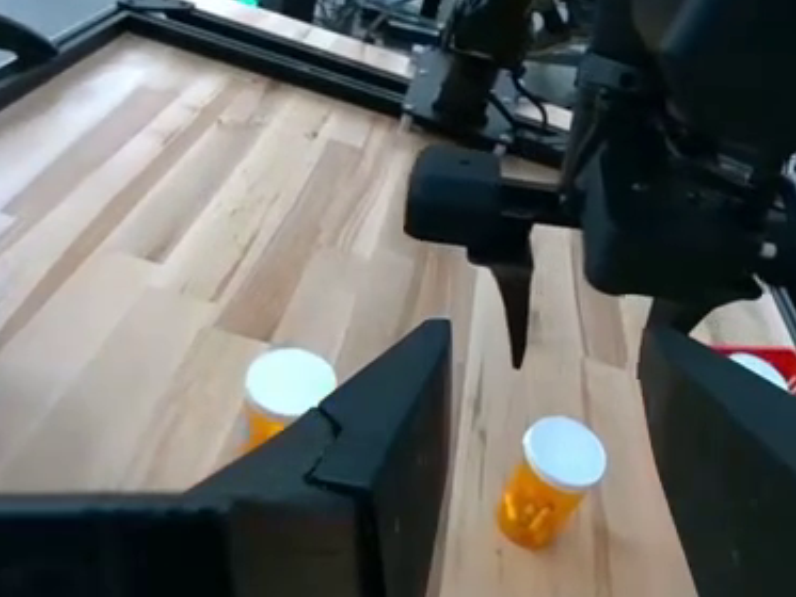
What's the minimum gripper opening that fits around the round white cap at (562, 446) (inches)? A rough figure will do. 2 in
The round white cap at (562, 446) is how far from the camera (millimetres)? 373 mm
